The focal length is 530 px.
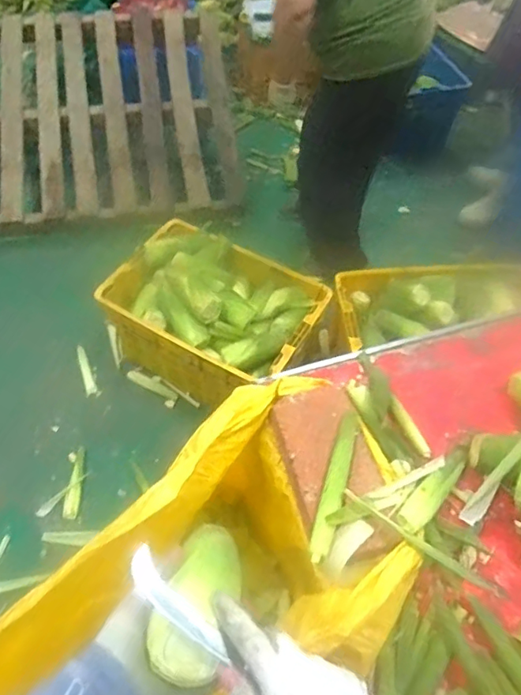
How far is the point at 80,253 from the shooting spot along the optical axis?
6.647 feet

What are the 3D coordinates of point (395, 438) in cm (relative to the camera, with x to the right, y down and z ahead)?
(18.5, 12.5, 73.3)

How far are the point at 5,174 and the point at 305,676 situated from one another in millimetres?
2079

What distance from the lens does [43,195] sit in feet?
6.439

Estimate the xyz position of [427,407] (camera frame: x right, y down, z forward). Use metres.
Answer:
(0.256, 0.091, 0.817)

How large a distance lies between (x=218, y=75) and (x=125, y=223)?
74.7cm

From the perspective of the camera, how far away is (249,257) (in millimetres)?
1550

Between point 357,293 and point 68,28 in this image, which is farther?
point 68,28

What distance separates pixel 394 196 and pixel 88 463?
1525 mm

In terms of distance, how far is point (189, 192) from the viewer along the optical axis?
199.1 cm

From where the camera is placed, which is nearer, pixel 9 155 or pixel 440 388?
pixel 440 388

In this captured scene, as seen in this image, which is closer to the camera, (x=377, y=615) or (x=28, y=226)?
(x=377, y=615)

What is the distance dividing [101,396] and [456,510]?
1.182 metres

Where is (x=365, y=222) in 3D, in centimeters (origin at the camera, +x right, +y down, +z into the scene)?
(43.1, -51.1, 217.7)

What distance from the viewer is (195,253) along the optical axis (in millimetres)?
1596

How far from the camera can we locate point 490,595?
64.8 centimetres

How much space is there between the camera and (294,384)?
2.513 feet

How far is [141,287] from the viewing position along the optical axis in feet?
5.201

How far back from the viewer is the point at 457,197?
2095 mm

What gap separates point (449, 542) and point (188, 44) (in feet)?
7.224

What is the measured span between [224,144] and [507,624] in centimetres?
193.9

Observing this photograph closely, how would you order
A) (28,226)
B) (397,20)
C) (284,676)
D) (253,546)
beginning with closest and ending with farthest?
(284,676)
(253,546)
(397,20)
(28,226)

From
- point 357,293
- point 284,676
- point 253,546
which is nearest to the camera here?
point 284,676
